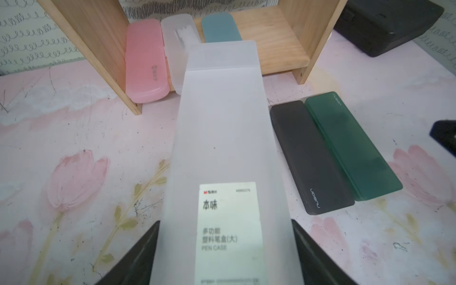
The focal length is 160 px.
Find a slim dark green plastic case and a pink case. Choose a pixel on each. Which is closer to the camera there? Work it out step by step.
Slim dark green plastic case: pixel (372, 178), depth ≈ 25.8 cm
Pink case: pixel (146, 80), depth ≈ 28.9 cm
Compare the depths: 25.8 < 28.9
Closer: slim dark green plastic case
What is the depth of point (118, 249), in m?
0.251
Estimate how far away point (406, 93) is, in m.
0.360
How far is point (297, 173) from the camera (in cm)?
27.1
